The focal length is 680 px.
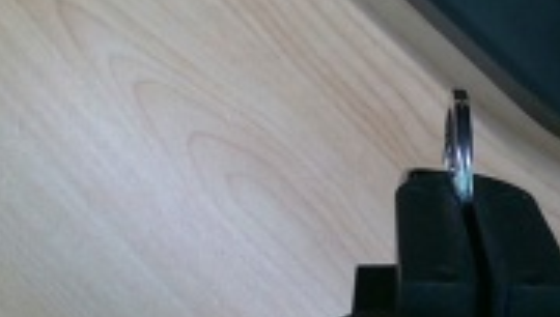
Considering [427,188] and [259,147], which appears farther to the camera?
[259,147]

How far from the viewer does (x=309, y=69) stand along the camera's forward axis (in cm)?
25.6

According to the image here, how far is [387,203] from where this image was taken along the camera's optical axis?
0.24 meters

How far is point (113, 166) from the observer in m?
0.27

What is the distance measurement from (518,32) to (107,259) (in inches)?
6.87

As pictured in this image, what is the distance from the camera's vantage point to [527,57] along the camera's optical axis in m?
0.24

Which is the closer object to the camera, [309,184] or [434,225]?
[434,225]

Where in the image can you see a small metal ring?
[458, 147]

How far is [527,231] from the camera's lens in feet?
0.28

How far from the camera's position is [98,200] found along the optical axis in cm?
27.2

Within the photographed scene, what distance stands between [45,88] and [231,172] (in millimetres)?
81

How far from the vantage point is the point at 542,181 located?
0.754 ft

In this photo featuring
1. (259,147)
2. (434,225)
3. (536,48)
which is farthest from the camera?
(259,147)

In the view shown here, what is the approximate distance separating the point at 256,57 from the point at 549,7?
0.11m

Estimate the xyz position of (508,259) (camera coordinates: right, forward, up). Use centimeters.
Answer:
(2.8, 7.9, -1.2)

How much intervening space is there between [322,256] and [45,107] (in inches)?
4.81

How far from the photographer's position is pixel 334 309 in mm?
244

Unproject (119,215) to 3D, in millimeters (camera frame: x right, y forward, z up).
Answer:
(-59, 269, -22)
